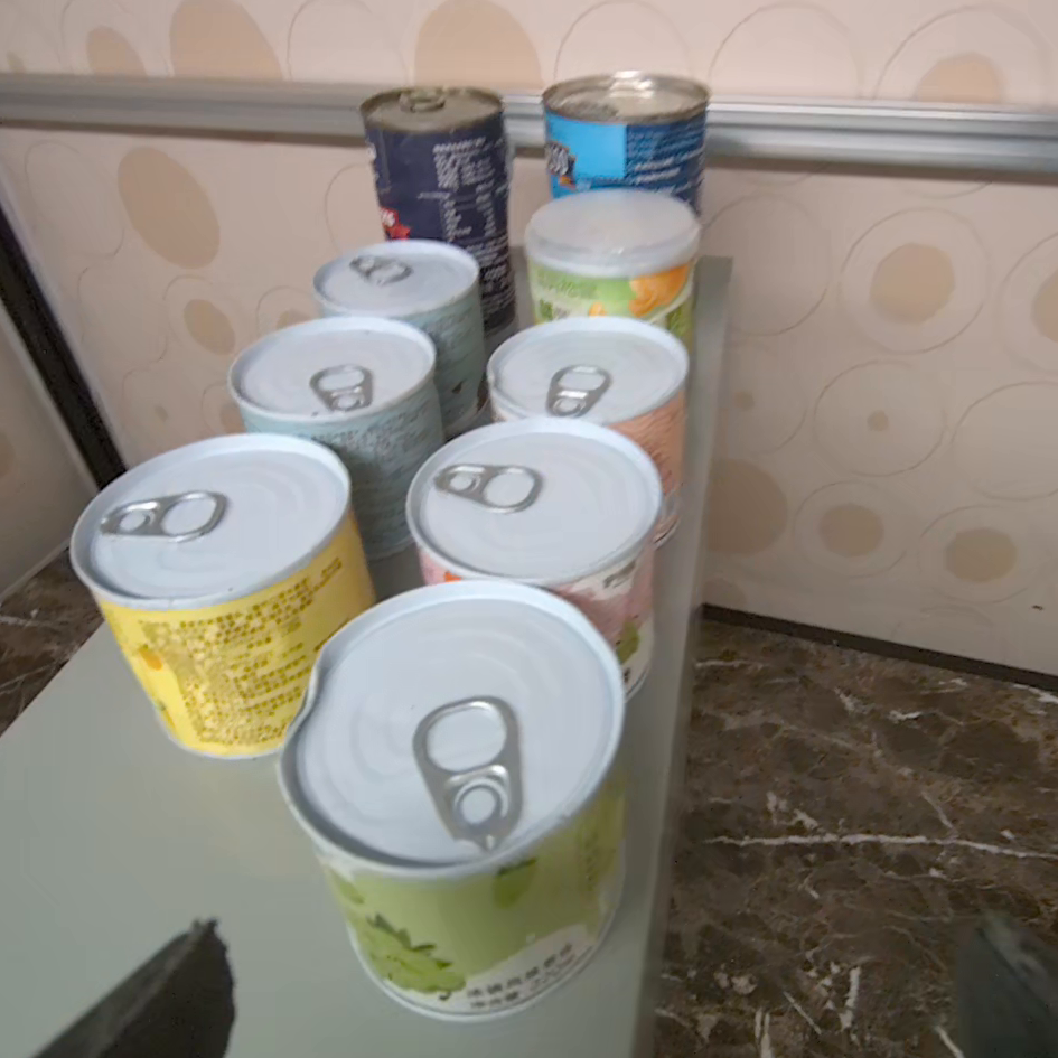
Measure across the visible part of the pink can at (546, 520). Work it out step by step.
Actual span ≈ 7.8 cm
Edges: (430, 458), (654, 579)
Span in the image = √((654 − 430)² + (579 − 458)²) = 255 px
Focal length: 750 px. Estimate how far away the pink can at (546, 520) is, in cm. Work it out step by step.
Distance = focal length × actual span / span in the image = 750 × 7.8 / 255 = 22.9 cm
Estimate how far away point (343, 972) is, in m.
0.182
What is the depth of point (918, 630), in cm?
74.0
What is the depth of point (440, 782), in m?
0.150
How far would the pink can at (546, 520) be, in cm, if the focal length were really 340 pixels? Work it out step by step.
Distance = focal length × actual span / span in the image = 340 × 7.8 / 255 = 10.4 cm
